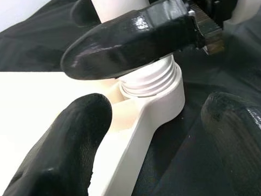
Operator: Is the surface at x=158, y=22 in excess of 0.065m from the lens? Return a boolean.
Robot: True
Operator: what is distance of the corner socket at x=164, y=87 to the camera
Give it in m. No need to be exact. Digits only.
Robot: 0.18
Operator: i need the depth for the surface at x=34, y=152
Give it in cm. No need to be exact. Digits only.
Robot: 6
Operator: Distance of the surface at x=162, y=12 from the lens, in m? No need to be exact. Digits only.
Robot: 0.10
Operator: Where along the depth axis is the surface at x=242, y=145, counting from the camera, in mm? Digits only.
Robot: 67
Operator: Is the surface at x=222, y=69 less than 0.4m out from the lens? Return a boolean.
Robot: True
